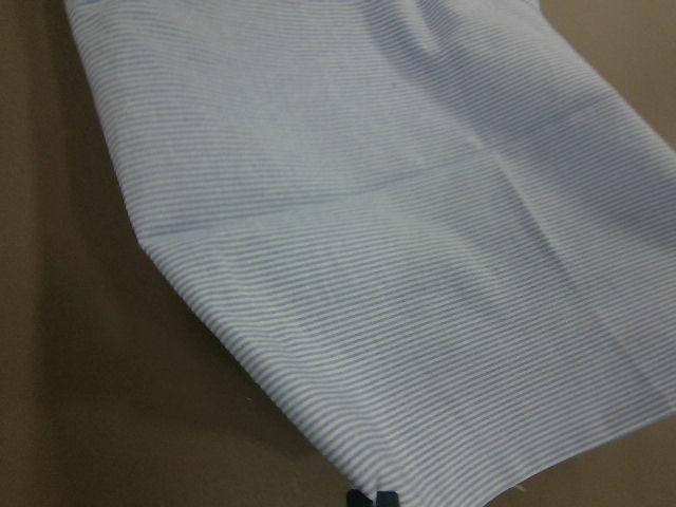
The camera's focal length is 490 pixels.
By my estimate, the spot at (34, 92) is 9.3 in from the camera.
Measured from the camera, the spot at (82, 198) is 9.2 in away.
The estimated depth of the spot at (85, 115) from the camera is 9.5 in.
From the lens, the spot at (262, 376) is about 7.3 in away.
The spot at (15, 50) sits 9.2 in from the camera.
In the real scene, the spot at (34, 92) and the spot at (58, 263) are separated by 3.3 in, point to point.
In this image, the depth of the spot at (58, 263) is roughly 8.9 in.
